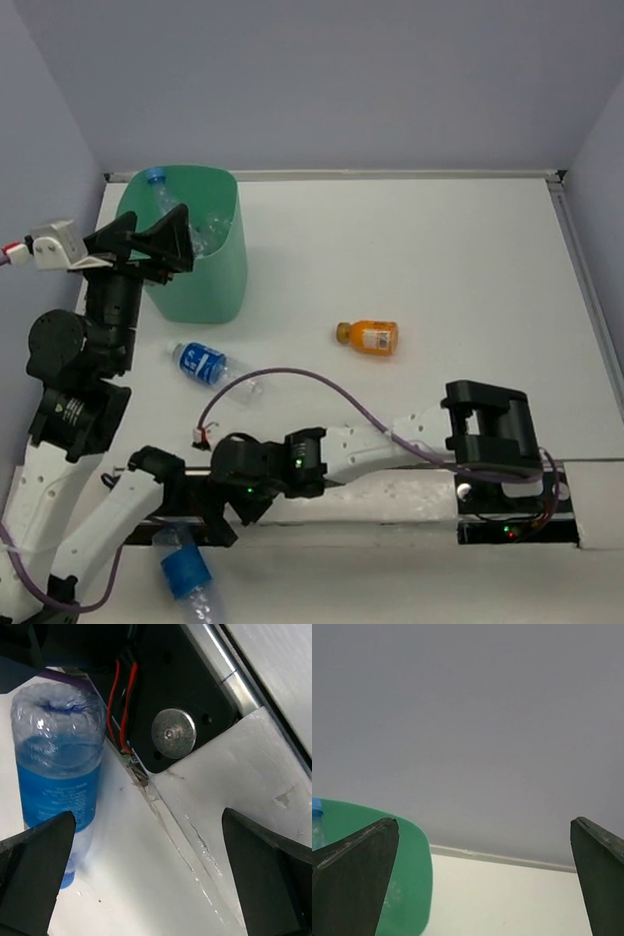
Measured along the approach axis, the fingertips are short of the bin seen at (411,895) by 7.1 cm.
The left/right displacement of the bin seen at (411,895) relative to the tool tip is 11.0 cm to the left.
